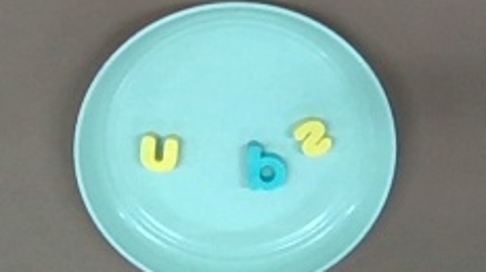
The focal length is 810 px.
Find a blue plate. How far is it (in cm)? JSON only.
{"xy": [235, 130], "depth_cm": 51.6}
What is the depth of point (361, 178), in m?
0.517
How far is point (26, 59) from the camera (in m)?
0.501
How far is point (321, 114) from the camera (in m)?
0.514
